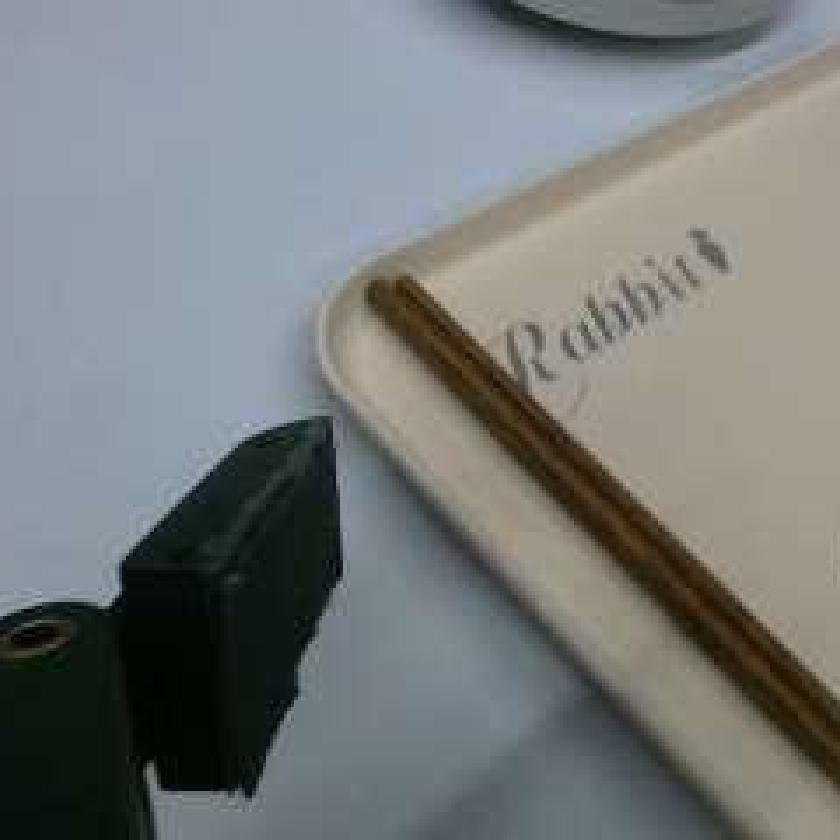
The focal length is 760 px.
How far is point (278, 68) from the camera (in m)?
0.293
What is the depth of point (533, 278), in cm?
23.0
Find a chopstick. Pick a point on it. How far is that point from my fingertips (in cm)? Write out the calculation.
Where the fingertips would meet: pixel (597, 470), depth: about 11.4 cm
Chopstick: pixel (761, 666), depth: about 16.1 cm
Ahead = object depth - fingertip depth = 16.1 - 11.4 = 4.7 cm
Right of the fingertips: about 3.9 cm
Down from the fingertips: about 4.5 cm
Straight-line distance = sqrt(ahead^2 + right^2 + down^2) = sqrt(4.7^2 + 3.9^2 + 4.5^2) = 7.6 cm
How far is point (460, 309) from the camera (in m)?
0.220
